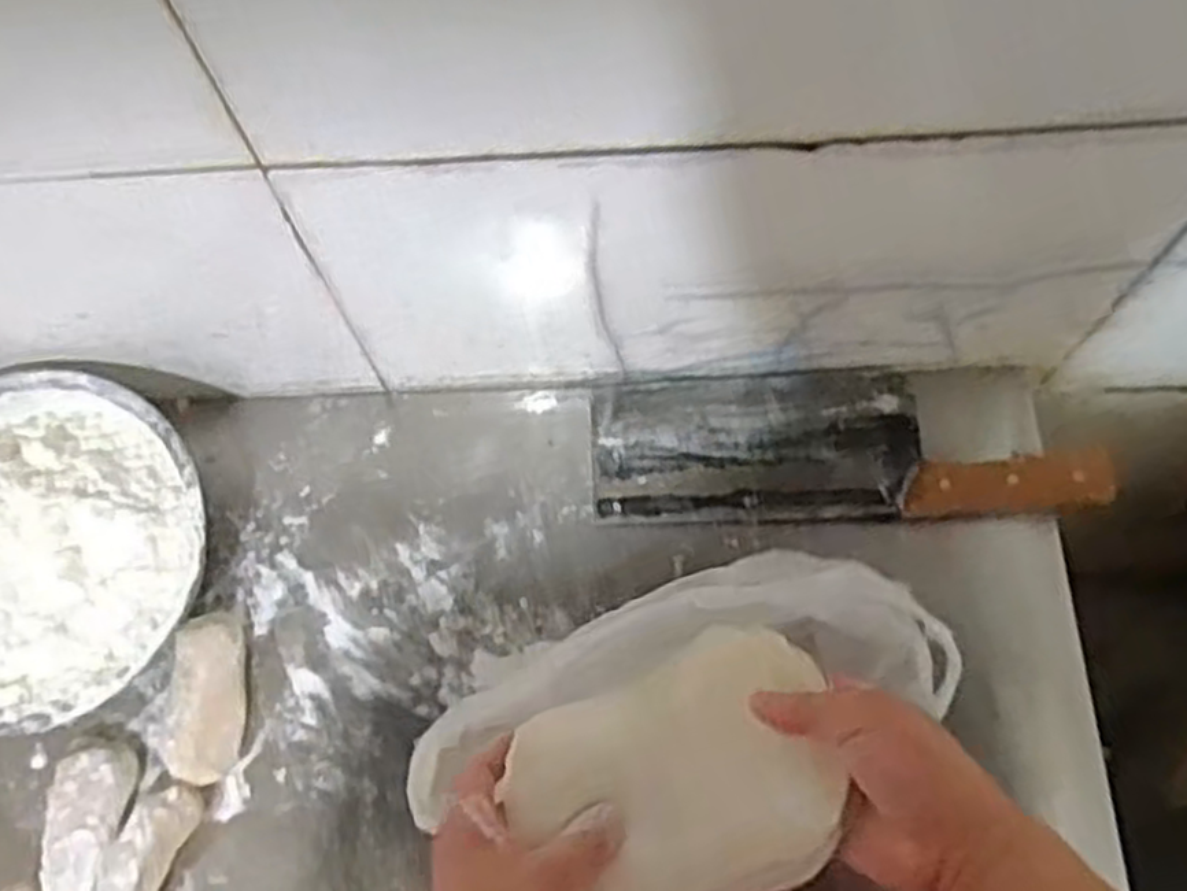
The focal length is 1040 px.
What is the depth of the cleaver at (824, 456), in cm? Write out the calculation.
Opposite edges: (592, 453), (1108, 453)
Real span ≈ 32.2 cm
Span in pixels = 1108 - 592 = 516 px
Depth = focal length * real span / span in pixels = 1040 * 32.2 / 516 = 64.9 cm
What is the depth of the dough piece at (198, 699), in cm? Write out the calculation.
Opposite edges: (215, 611), (198, 786)
Real span ≈ 10.4 cm
Span in pixels = sqrt((215 - 198)^2 + (786 - 611)^2) = 176 px
Depth = focal length * real span / span in pixels = 1040 * 10.4 / 176 = 61.5 cm
